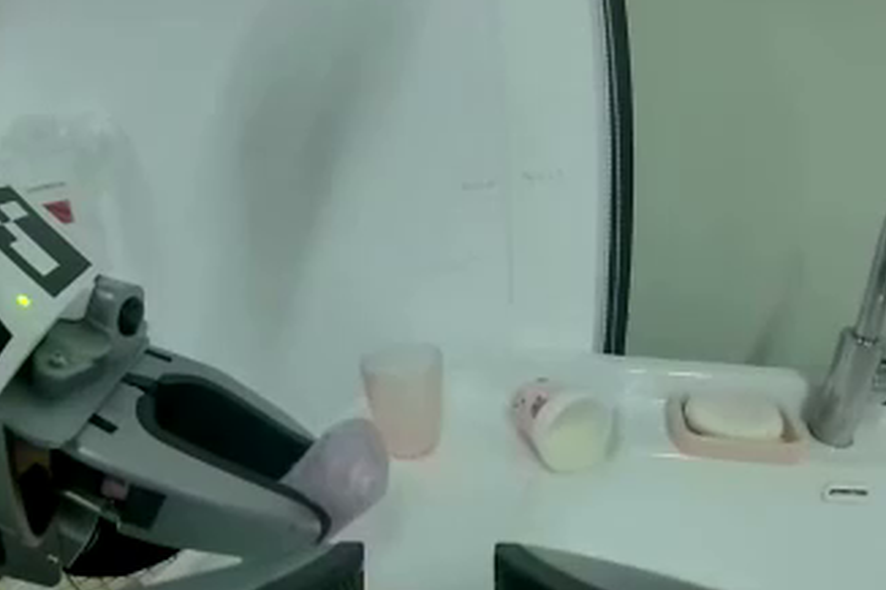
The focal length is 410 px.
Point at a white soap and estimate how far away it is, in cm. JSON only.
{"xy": [718, 411], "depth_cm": 32.9}
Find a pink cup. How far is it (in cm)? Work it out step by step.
Pixel: (403, 376)
Endpoints: (370, 402), (441, 402)
Span in the image = 441 - 370 = 71 px
Real span: about 6.4 cm
Distance = focal length * real span / span in the image = 410 * 6.4 / 71 = 37.0 cm
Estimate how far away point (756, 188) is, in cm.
41.0
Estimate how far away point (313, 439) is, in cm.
20.3
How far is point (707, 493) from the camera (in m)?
0.302
